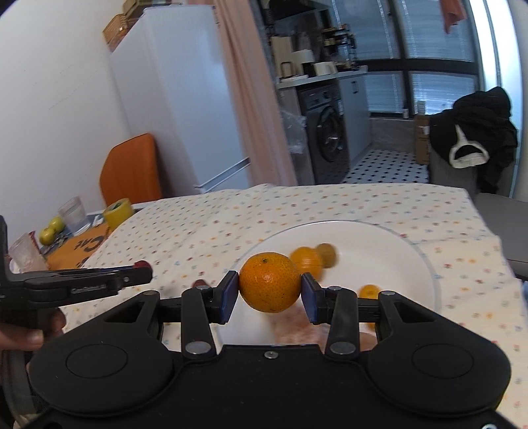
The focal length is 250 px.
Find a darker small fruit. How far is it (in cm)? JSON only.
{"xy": [326, 254], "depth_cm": 26.3}
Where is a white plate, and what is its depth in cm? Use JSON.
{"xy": [389, 251], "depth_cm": 24.2}
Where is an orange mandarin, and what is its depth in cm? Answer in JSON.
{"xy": [270, 286], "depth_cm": 12.2}
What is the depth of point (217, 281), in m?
0.307
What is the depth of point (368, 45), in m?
2.021
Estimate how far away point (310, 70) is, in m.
1.721
